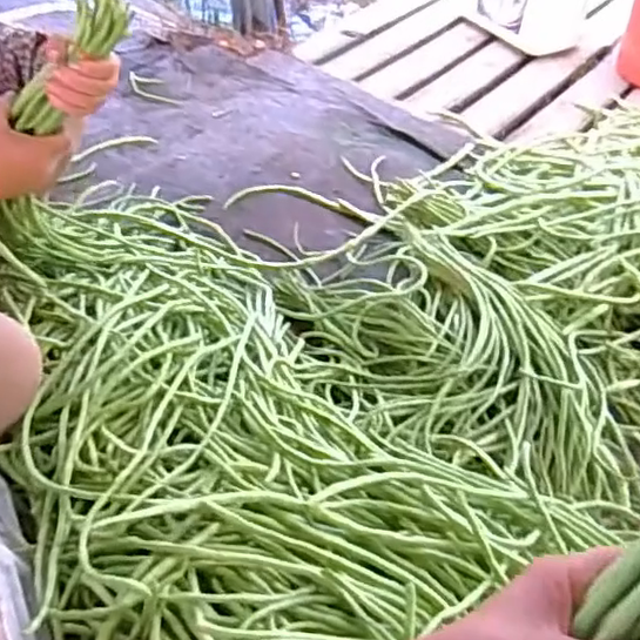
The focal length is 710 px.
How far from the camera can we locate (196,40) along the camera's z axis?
170.4cm

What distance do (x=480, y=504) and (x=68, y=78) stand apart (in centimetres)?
62.4

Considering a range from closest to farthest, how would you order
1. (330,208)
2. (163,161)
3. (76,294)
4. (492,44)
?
1. (76,294)
2. (330,208)
3. (163,161)
4. (492,44)

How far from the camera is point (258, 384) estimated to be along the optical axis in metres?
0.812

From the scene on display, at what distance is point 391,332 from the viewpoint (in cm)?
98.3

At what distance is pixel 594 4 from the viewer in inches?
69.80

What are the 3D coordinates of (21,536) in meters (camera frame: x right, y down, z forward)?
(-0.285, 0.206, 0.672)

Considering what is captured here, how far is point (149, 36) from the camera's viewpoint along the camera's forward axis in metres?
1.733

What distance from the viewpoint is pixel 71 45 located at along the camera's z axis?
28.59 inches

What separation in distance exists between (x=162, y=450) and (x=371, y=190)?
688mm

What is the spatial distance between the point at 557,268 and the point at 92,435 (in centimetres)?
67.8

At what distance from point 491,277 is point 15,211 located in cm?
62.7

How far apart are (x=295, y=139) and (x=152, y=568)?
0.963 metres

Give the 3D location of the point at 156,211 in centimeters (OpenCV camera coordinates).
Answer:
(-28.5, -18.9, 123.1)

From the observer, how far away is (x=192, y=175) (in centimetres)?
131.7

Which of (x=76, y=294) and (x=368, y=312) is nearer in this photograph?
(x=76, y=294)

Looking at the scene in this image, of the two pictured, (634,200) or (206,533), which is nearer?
(206,533)

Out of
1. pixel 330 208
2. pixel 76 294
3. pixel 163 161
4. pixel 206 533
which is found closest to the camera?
pixel 206 533

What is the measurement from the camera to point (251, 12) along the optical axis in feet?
5.578

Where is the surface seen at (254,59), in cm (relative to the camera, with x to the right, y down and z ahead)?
(-15.3, -60.4, 163.8)

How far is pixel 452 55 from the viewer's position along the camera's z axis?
1.671 metres

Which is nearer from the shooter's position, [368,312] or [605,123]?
[368,312]

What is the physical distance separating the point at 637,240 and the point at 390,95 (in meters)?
0.692
